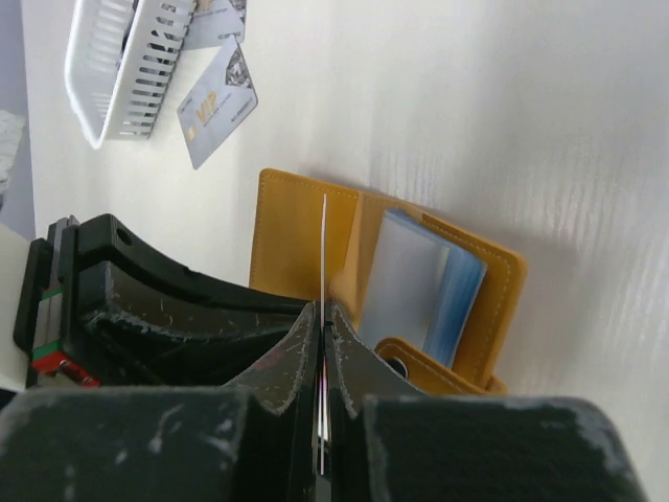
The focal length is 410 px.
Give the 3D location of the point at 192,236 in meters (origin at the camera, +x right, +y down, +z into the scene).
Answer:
(-0.109, -0.014, 0.316)

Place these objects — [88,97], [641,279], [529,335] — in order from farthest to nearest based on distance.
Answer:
[88,97], [529,335], [641,279]

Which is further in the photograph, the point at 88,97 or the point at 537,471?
the point at 88,97

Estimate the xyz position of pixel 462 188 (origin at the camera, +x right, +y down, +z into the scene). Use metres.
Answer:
(0.053, -0.027, 0.170)

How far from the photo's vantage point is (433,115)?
17.5 cm

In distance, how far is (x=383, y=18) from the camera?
0.187 meters

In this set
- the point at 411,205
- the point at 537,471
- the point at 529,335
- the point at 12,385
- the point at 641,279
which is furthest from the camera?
the point at 411,205

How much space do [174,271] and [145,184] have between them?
235 mm

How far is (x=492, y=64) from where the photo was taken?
0.157 meters

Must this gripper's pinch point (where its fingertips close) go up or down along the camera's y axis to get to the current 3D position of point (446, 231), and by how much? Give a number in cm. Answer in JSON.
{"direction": "up", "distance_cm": 2.9}

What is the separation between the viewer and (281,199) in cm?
21.3

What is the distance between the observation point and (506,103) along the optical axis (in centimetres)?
15.5

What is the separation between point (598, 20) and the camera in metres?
0.134

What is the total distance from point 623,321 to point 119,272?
6.62 inches

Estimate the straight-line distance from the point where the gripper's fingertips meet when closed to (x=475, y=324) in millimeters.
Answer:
57

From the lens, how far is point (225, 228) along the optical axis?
28.6 centimetres

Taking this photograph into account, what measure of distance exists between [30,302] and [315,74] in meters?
0.168

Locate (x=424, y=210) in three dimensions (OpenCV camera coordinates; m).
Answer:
(0.040, -0.019, 0.180)

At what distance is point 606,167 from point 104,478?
158 millimetres

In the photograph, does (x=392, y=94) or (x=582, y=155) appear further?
(x=392, y=94)

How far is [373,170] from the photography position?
0.199 m

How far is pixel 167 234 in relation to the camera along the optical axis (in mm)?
342

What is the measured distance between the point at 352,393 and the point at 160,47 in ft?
1.006

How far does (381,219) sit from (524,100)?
73mm

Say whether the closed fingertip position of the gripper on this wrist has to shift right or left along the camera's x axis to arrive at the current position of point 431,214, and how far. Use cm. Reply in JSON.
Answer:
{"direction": "right", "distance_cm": 4.4}

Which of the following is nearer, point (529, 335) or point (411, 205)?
point (529, 335)

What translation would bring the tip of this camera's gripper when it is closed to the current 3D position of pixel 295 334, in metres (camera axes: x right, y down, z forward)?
(-0.007, 0.001, -0.041)
